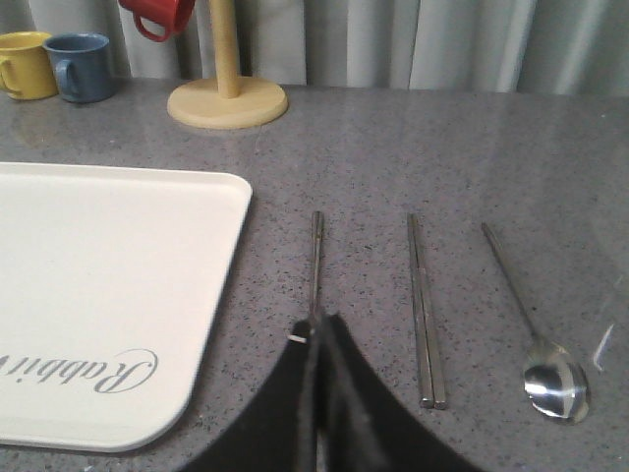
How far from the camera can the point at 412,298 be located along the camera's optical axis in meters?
0.346

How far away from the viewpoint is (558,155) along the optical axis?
0.519 m

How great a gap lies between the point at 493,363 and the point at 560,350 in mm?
46

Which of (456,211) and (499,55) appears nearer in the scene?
(456,211)

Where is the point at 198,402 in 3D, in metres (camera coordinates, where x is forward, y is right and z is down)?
(0.276, -0.064, 0.101)

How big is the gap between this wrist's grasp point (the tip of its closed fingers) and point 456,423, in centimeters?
18.8

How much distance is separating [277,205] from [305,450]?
376 millimetres

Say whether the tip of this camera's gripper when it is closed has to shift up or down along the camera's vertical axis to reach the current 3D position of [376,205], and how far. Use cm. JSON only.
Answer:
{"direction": "up", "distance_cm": 5.0}

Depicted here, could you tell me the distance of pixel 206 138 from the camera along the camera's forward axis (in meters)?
0.541

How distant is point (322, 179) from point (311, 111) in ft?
0.536

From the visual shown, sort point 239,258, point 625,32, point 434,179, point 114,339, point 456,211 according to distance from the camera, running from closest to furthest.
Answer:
point 114,339, point 239,258, point 456,211, point 434,179, point 625,32

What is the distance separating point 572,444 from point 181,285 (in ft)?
0.854

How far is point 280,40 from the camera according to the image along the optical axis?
646mm

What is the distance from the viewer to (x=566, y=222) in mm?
422

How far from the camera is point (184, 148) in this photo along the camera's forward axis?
521 mm

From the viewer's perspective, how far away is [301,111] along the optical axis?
606 mm

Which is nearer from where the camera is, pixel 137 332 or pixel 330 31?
pixel 137 332

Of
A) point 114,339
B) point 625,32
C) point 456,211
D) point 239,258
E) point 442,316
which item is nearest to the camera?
point 114,339

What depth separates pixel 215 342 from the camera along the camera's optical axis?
311 mm

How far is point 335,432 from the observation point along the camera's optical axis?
73mm

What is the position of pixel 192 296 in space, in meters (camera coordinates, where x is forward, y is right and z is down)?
(0.342, -0.084, 0.051)

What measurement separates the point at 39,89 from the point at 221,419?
0.533 m

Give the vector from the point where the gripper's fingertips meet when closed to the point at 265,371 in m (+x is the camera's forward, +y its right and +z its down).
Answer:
(0.177, -0.031, 0.057)

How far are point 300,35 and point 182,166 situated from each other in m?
0.266

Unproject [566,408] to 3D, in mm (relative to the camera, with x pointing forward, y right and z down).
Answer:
(276, 144, 104)

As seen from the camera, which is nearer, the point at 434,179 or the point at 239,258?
the point at 239,258

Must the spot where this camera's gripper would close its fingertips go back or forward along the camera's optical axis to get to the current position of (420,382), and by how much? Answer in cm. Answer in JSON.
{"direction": "forward", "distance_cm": 17.1}
